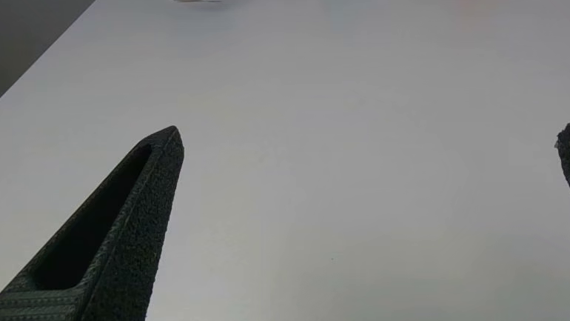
Query: I'd like to know which is nearer the camera: the spot at pixel [112, 312] or the spot at pixel [441, 150]. Answer in a sentence.
Result: Of the two, the spot at pixel [112, 312] and the spot at pixel [441, 150], the one nearest the camera is the spot at pixel [112, 312].
Query: Which sits further from the lens, the spot at pixel [63, 86] or the spot at pixel [328, 302]? Answer in a sentence.
Result: Depth comparison of the spot at pixel [328, 302] and the spot at pixel [63, 86]: the farther is the spot at pixel [63, 86].
Query: depth check: the spot at pixel [18, 210] beyond the spot at pixel [117, 6]? Reply YES or NO.
Result: NO.
Query: What's the camera's distance to the spot at pixel [217, 53], in millimeters? Answer in a sentence.
Result: The scene depth at the spot at pixel [217, 53] is 432 mm.
